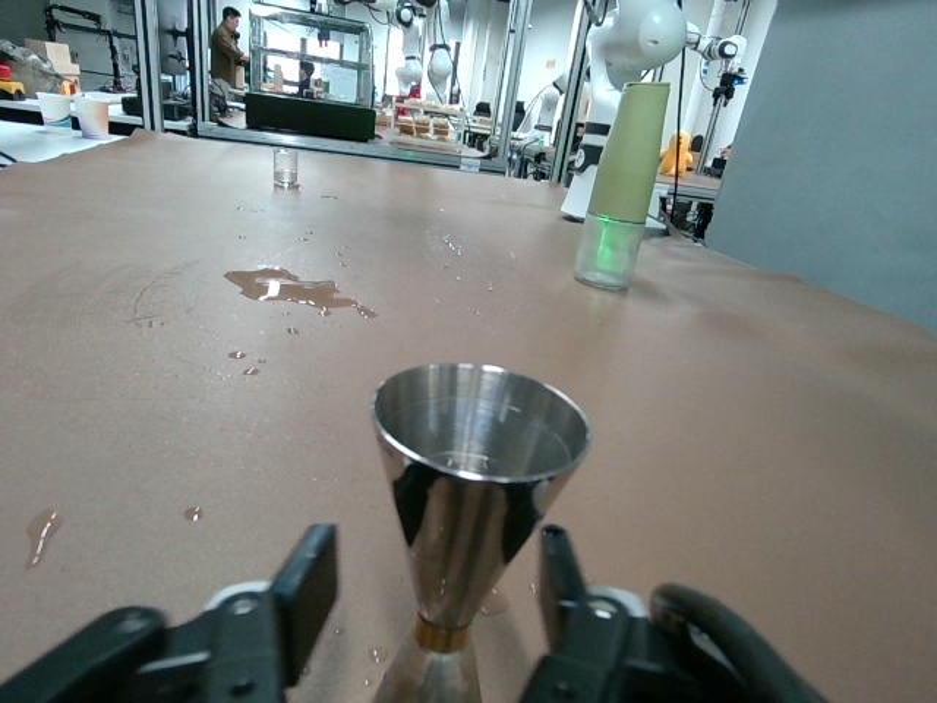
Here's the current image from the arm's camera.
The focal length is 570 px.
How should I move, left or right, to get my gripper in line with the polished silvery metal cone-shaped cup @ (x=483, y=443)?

Right

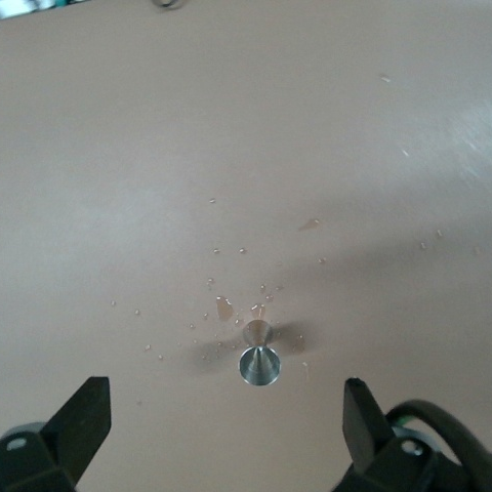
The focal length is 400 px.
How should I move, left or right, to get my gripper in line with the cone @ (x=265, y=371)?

Right

